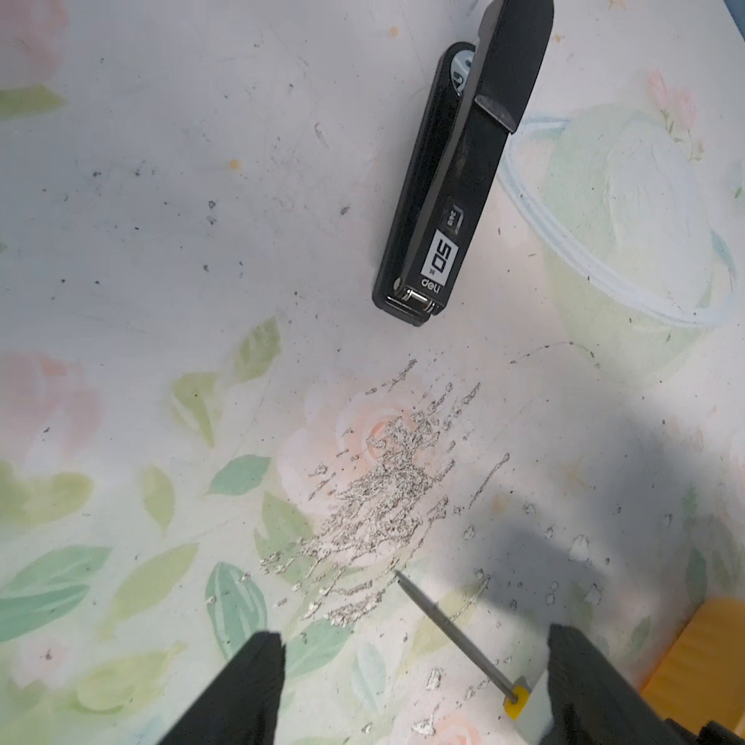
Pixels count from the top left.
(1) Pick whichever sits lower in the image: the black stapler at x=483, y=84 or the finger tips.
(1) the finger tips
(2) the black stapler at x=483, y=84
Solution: (1)
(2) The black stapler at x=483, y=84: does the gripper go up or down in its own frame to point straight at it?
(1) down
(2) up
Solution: (2)
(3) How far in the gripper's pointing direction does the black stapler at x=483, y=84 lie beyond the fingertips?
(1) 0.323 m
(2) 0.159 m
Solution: (2)
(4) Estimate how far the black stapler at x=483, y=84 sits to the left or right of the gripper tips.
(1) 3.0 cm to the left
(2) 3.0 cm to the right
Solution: (2)
